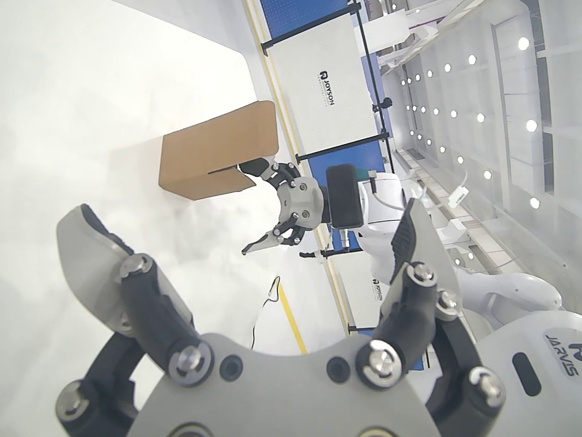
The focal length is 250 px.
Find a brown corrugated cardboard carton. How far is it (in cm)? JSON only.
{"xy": [201, 156], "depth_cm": 32.6}
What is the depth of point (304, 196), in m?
0.344
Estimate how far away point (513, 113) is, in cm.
445.1
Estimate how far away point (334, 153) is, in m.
3.115
